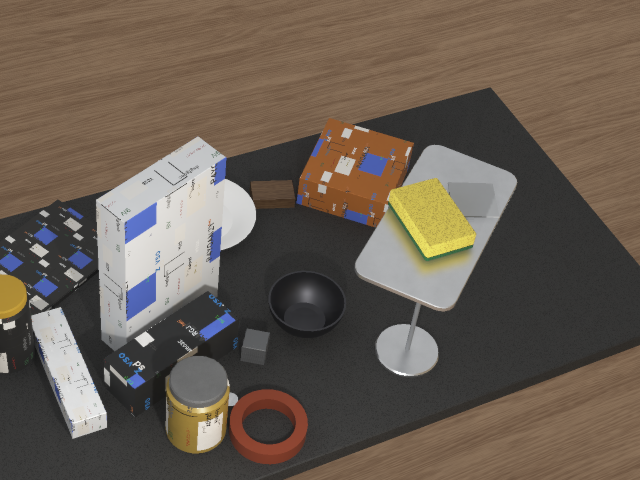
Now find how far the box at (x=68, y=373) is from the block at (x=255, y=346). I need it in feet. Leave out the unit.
0.9
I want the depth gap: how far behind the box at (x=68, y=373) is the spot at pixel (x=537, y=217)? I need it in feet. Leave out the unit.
1.2
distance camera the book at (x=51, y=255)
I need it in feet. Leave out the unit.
6.4
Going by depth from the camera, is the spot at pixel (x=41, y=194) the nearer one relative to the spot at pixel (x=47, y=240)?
No.
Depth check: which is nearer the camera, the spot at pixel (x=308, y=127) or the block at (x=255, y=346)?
block at (x=255, y=346)
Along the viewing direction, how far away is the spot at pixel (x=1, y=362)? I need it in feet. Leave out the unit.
5.9
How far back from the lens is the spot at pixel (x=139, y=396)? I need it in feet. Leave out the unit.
5.8
